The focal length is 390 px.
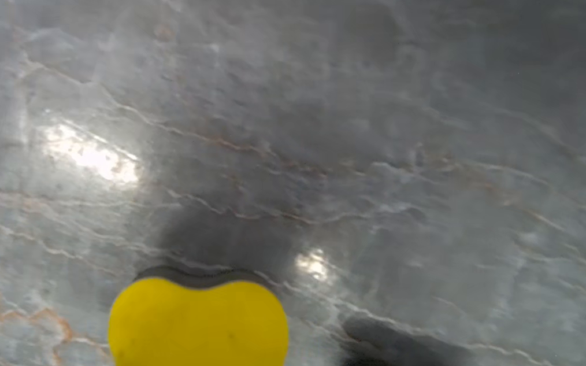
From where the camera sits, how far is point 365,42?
0.10 metres

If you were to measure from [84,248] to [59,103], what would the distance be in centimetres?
4.0

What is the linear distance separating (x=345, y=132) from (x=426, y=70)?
22 mm

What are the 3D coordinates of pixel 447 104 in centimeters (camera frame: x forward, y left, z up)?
(10.8, -3.6, 1.8)

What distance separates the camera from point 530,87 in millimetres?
111

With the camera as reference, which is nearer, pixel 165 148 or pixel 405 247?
pixel 165 148

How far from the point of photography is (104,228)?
0.10m

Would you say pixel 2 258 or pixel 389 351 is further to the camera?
pixel 389 351

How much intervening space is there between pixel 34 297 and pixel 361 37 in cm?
11.5

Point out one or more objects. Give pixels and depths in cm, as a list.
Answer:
- yellow eraser (195, 337): 7.9 cm

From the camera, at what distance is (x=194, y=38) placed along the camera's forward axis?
0.09m

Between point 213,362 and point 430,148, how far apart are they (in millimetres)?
73

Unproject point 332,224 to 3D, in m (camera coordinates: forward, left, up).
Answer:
(0.114, -0.009, -0.010)

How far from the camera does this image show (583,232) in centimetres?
12.7

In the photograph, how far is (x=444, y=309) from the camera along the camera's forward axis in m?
0.13

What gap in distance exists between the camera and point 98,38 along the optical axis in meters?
0.09

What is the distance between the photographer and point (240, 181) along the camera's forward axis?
105mm
